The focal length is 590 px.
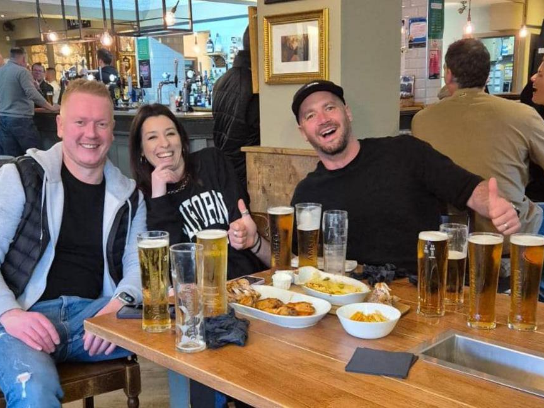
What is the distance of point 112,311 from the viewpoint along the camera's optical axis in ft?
6.13

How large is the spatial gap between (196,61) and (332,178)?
11.0 meters

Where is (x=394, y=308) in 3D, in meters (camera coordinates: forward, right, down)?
(1.39, 0.29, 0.25)

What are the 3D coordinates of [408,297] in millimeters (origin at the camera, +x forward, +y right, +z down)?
(1582, 367, 252)

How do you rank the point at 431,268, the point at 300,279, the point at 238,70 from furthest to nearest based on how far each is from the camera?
the point at 238,70, the point at 300,279, the point at 431,268

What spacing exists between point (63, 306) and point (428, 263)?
124cm

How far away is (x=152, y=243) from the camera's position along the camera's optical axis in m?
1.44

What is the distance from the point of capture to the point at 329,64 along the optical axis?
3088mm

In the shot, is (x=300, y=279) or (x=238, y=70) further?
(x=238, y=70)

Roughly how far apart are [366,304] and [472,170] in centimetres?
155

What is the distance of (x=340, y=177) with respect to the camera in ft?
7.56

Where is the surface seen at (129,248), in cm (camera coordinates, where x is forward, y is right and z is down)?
(213, -51, 16)

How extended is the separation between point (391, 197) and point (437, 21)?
407 cm

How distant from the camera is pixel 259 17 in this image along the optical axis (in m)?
3.41

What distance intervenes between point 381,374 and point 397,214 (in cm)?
114

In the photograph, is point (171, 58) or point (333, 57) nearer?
point (333, 57)

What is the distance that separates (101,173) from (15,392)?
0.82 metres

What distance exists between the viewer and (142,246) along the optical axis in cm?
144

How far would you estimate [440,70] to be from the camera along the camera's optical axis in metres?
5.77

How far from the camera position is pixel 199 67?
12881 mm

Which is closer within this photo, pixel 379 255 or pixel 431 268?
pixel 431 268

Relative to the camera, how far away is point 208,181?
90.7 inches

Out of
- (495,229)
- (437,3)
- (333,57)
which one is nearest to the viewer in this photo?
(495,229)
